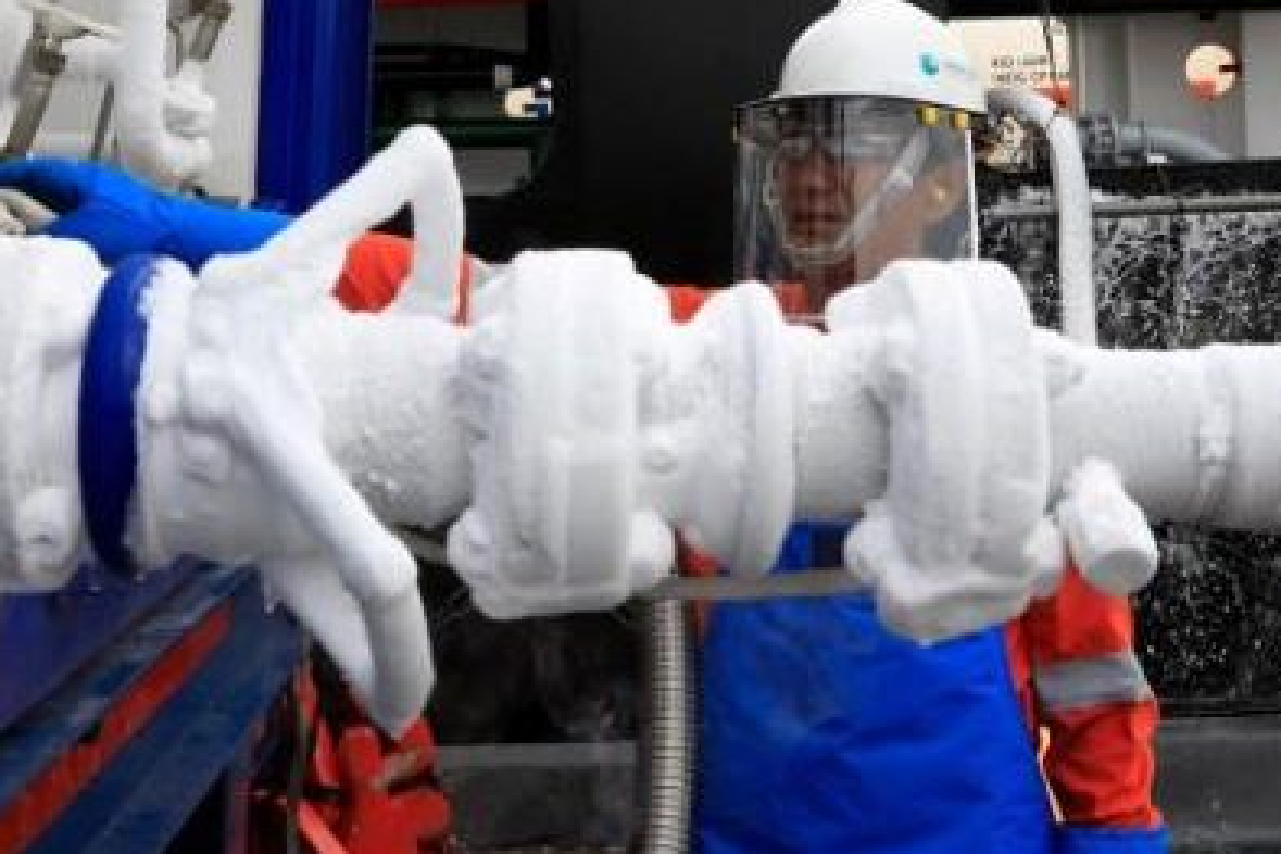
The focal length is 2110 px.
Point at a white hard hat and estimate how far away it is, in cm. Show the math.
Position in the image: (881, 57)
Edge pixels: (790, 50), (972, 66)
Size in pixels = √((972 - 790)² + (66 - 50)²) = 183 px
Real size ≈ 25.1 cm
Depth = focal length · real size / size in pixels = 2110 · 25.1 / 183 = 289.4 cm
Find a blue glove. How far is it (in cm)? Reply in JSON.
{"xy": [128, 213], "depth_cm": 163.3}
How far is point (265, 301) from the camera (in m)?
1.00
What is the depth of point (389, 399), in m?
1.03
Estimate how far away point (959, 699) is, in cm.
201.3
